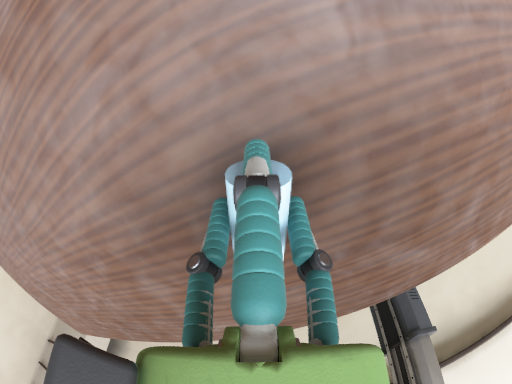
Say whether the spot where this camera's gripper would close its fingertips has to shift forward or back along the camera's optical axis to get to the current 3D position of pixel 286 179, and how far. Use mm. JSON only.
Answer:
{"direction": "back", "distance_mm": 20}

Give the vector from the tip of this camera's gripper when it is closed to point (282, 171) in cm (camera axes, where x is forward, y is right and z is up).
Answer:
(-1.3, 1.3, 1.6)

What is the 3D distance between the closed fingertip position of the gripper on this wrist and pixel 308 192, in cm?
5.3

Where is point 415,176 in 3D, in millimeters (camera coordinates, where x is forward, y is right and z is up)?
(156, 137, 13)

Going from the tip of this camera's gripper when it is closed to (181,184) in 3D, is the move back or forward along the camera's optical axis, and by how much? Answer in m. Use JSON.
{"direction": "forward", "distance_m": 0.033}

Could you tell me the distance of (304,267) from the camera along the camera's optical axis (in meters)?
0.111

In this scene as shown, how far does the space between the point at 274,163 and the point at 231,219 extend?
0.041 m

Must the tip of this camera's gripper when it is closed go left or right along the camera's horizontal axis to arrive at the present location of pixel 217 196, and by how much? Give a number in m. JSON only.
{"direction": "left", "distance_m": 0.031}

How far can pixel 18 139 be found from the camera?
0.137 m

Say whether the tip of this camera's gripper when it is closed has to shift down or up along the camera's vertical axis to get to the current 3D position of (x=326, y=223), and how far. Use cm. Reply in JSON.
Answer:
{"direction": "down", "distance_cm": 2.3}

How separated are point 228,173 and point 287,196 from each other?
34 millimetres

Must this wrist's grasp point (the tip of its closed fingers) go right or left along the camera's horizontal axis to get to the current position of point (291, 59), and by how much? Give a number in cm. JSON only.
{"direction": "right", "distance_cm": 2.0}

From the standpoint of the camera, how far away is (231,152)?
0.151 metres

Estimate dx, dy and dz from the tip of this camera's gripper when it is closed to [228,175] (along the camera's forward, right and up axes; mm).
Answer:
(-16, -16, 13)

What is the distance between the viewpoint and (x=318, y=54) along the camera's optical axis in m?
0.113

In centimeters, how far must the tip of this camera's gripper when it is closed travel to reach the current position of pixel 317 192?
5.8

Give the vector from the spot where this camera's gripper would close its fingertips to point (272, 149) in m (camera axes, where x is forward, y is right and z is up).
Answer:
(0.016, 0.010, 0.033)

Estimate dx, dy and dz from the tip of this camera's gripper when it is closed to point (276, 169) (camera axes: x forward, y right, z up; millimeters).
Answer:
(-11, 10, 17)

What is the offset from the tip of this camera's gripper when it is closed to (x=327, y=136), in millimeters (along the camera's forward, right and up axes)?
(10, 47, 42)

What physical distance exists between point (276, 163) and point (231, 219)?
1.63 inches
